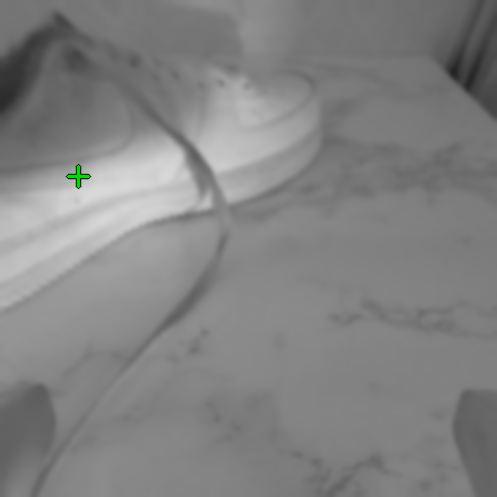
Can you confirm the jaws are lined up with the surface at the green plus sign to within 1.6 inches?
No.
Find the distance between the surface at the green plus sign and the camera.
About 7.2 inches.
